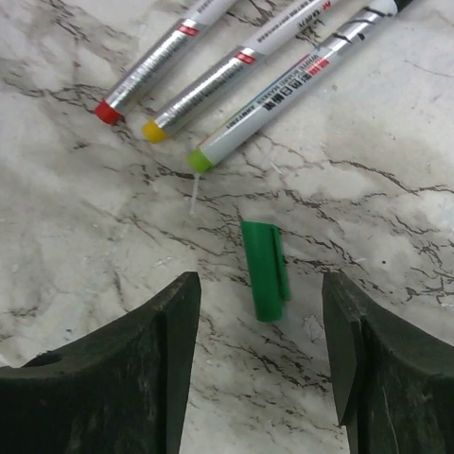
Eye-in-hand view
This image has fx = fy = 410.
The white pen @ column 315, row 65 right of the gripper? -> yes
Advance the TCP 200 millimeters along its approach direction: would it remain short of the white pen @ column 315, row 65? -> no
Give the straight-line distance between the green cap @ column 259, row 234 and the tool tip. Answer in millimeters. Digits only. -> 25
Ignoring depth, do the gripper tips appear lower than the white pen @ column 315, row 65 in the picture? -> yes
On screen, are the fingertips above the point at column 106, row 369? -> yes
